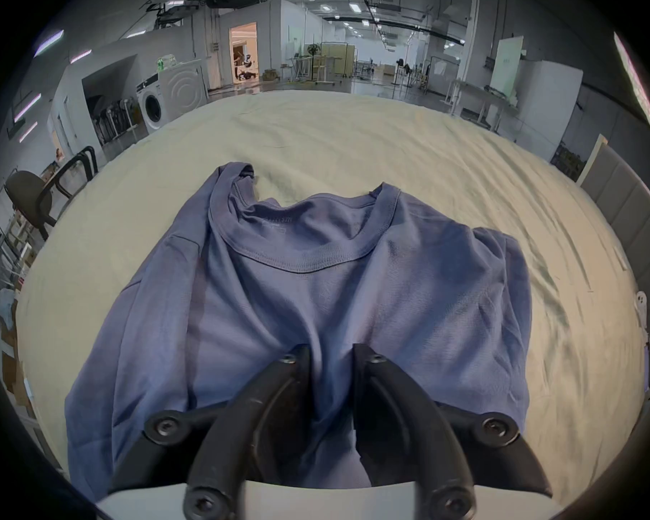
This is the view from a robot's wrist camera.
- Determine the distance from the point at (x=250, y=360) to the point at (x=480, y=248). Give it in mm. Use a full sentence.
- distance from the point at (x=250, y=360) to the point at (x=480, y=248) is roughly 218 millimetres
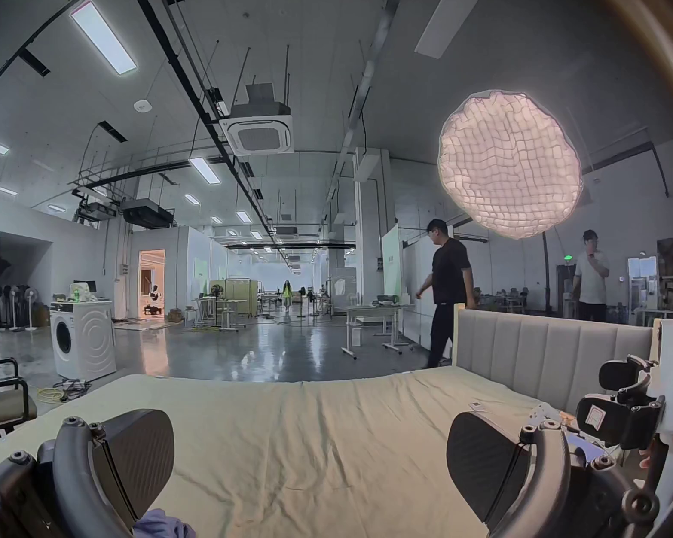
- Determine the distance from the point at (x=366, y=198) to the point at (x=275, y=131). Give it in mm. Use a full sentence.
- distance from the point at (x=366, y=198) to the point at (x=275, y=131) is roughly 3972 millimetres
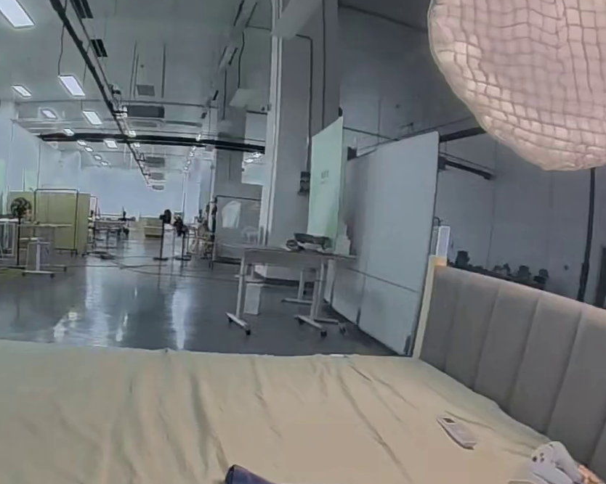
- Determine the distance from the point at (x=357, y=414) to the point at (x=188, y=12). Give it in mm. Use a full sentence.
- distance from the point at (x=357, y=414) to the point at (x=188, y=12) is roughly 7694 millimetres
